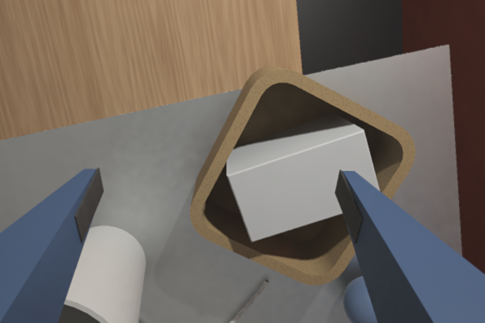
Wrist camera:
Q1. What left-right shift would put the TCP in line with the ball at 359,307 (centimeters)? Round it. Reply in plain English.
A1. Close to 10 cm to the right.

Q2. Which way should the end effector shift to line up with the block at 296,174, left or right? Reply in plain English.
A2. right

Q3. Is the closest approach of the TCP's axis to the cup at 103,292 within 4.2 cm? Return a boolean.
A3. false

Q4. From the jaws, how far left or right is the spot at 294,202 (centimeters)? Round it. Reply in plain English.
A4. Best guess: 4 cm to the right.

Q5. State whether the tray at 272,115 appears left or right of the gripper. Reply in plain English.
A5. Looks like right.

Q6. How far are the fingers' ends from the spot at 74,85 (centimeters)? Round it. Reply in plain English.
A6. My estimate: 16 cm.

